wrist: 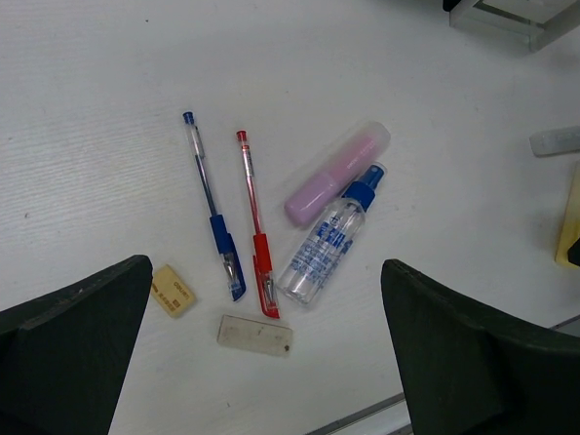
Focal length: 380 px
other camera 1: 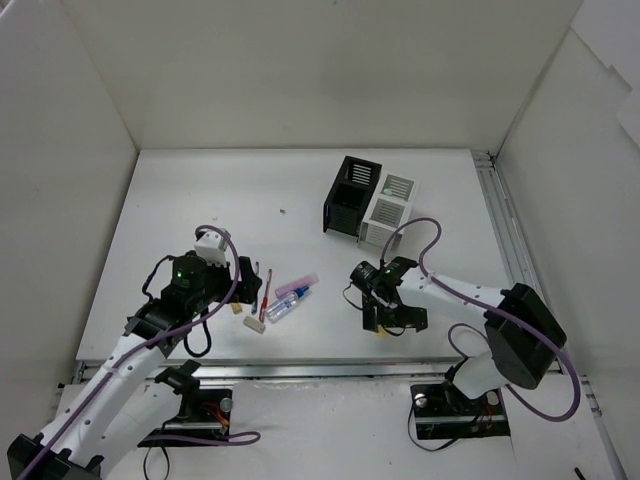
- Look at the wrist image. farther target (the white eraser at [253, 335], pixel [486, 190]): pixel [486, 190]
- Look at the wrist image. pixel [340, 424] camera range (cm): 29.3
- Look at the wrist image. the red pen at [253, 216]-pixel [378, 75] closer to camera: red pen at [253, 216]
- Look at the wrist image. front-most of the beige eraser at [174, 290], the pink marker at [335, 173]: beige eraser
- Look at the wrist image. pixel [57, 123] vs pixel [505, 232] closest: pixel [57, 123]
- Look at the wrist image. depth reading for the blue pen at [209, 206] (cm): 28.8
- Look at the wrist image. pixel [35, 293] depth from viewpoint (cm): 24.8
